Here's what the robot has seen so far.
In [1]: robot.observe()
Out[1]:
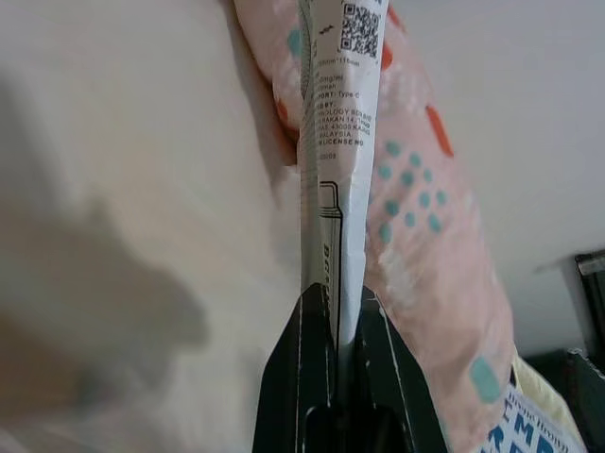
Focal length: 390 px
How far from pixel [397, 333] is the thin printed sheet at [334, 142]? 1.6 in
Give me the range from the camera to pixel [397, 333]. 3.1 in
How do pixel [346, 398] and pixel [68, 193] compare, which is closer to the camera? Pixel [346, 398]
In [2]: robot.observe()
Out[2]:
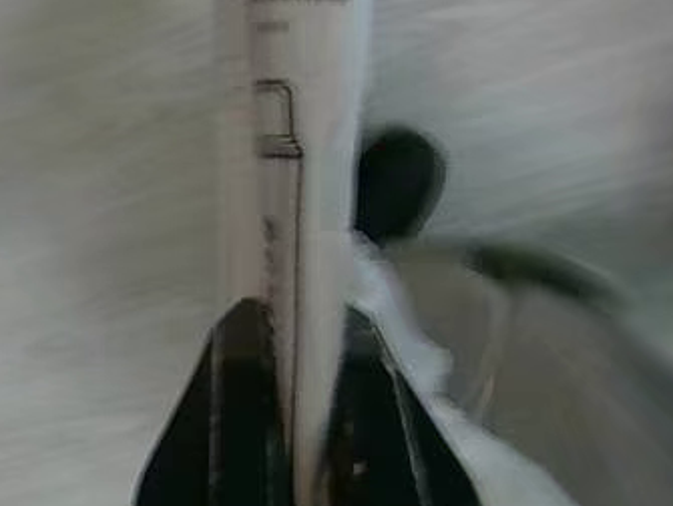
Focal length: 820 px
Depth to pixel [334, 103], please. 3.0 in
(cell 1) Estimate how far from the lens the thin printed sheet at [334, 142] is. 3.2 in
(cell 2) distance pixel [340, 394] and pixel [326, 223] 0.6 in
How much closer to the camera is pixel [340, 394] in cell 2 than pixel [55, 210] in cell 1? 3.0 in
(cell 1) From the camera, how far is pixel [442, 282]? 12.6 in
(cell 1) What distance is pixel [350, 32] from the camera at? 3.2 in
